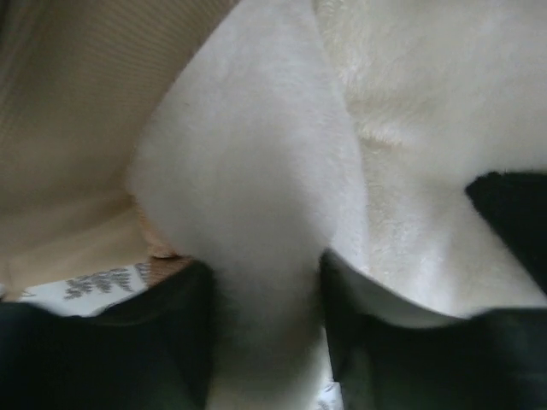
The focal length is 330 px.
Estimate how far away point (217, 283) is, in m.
0.12
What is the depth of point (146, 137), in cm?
13.3
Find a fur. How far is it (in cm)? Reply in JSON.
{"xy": [245, 174], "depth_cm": 13.0}
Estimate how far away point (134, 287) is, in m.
0.23
